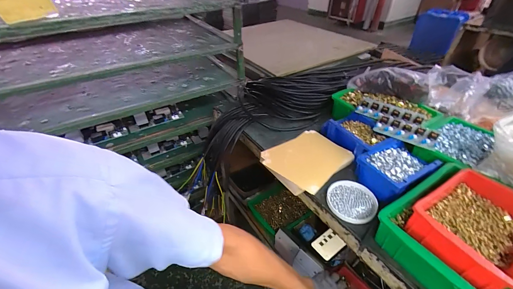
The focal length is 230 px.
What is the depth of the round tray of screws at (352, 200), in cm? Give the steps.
Opposite edges: (326, 202), (378, 202)
Actual size ≈ 10.8 cm
Size in the image = 378 - 326 = 52 px
Depth = focal length × actual size / size in the image = 230 × 10.8 / 52 = 47.8 cm
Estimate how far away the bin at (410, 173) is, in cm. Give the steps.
Opposite edges: (379, 202), (437, 160)
Actual size ≈ 15.8 cm
Size in the image = √((437 - 379)² + (202 - 160)²) = 72 px
Depth = focal length × actual size / size in the image = 230 × 15.8 / 72 = 50.5 cm
